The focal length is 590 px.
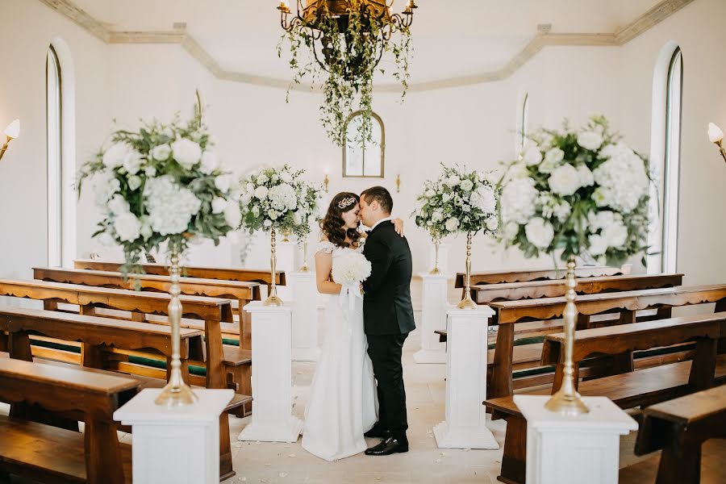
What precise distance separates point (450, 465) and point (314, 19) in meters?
3.52

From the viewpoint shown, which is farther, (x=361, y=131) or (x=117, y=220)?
(x=361, y=131)

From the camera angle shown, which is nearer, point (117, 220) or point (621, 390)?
point (117, 220)

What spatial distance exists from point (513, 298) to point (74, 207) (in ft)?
20.6

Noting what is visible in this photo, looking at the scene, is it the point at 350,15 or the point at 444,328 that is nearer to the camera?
the point at 350,15

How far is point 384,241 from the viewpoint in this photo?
3.72m

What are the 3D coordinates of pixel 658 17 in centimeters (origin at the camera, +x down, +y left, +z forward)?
(-304, -400, 793)

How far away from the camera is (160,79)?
9320 millimetres

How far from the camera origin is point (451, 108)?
12.8 metres

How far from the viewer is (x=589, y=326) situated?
4.46 m

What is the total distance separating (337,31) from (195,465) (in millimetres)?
3555

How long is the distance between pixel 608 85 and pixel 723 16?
8.52 feet

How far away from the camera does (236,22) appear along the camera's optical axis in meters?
9.23

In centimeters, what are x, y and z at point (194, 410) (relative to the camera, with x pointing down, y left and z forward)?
(66, 66, 228)

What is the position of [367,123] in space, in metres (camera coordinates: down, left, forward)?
(-1.14, -0.04, 5.61)

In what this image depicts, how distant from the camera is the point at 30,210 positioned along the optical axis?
23.5ft

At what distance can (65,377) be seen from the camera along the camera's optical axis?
2566 mm

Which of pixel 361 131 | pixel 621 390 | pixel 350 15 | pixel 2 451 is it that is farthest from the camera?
pixel 361 131

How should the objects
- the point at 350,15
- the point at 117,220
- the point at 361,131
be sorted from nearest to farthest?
the point at 117,220, the point at 350,15, the point at 361,131

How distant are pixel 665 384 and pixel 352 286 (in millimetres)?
2080

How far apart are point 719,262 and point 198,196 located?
6454mm

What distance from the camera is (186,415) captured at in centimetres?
224

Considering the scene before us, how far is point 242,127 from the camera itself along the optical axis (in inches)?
489
